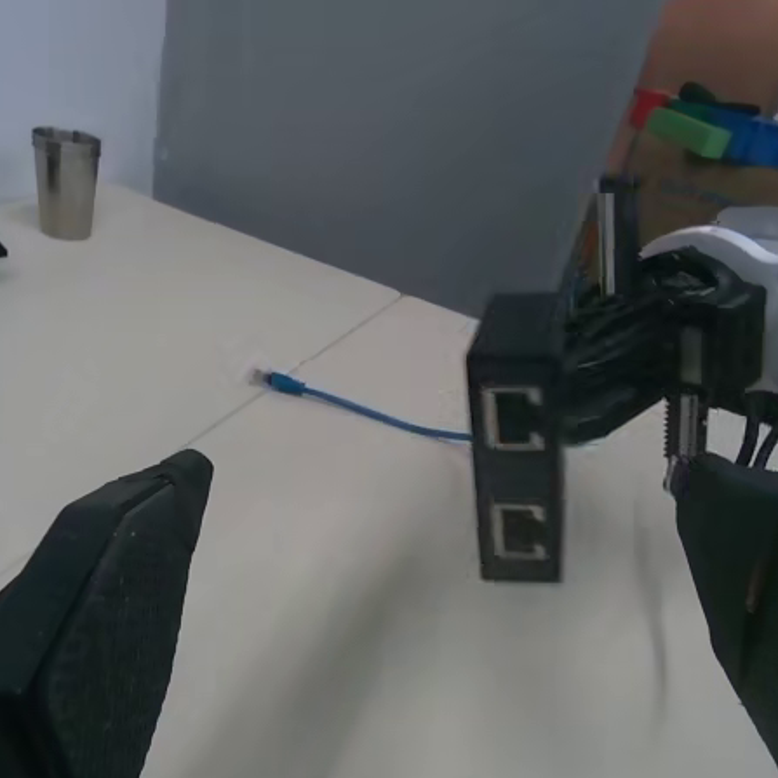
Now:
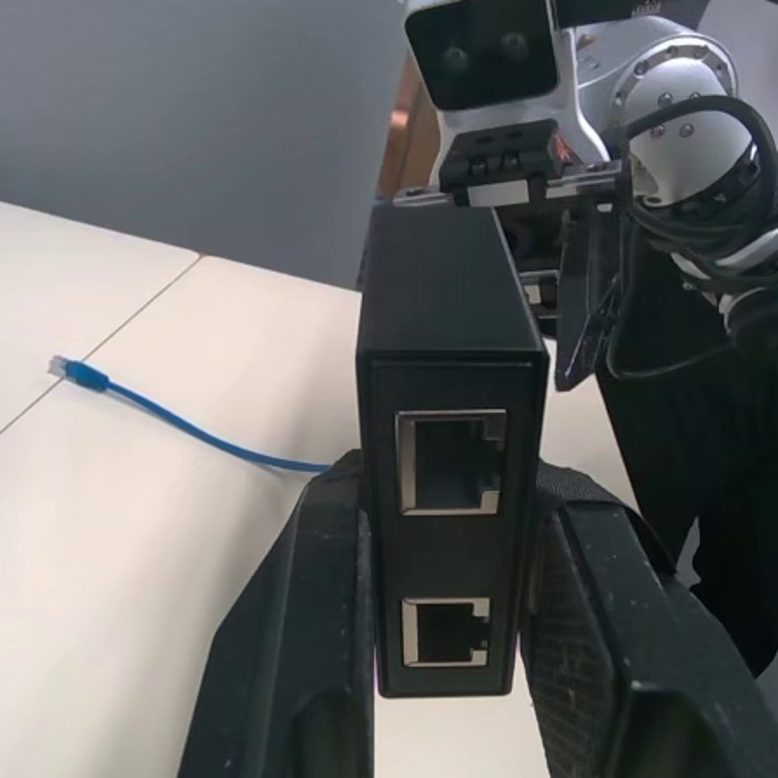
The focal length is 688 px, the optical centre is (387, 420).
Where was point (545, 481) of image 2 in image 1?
on the gripper
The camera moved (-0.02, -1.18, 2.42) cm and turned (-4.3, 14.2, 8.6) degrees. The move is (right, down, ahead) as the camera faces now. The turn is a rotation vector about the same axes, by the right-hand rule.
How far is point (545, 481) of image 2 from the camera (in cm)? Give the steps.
Same point in image 1: it moves with the camera, so can't triangulate
Estimated depth ≈ 8.4 cm
